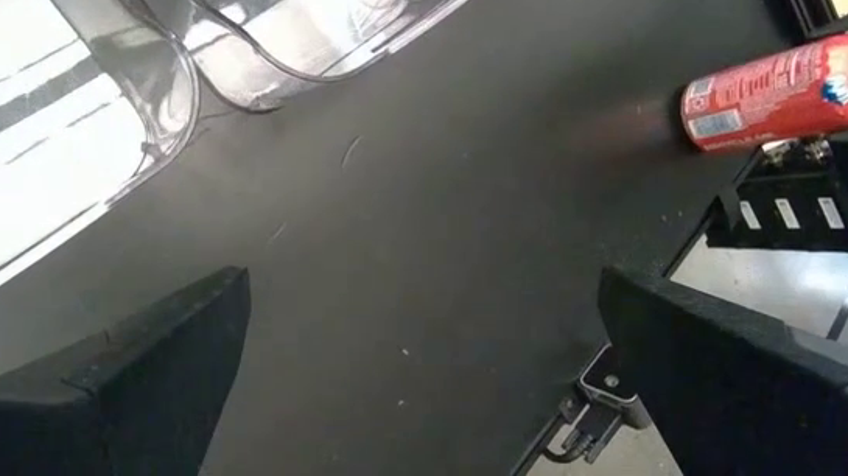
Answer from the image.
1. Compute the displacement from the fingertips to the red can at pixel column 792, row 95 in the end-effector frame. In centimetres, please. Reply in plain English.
Measured from the fingertips in the gripper frame, the red can at pixel column 792, row 95 lies 29.4 cm right, 0.3 cm up and 27.4 cm forward.
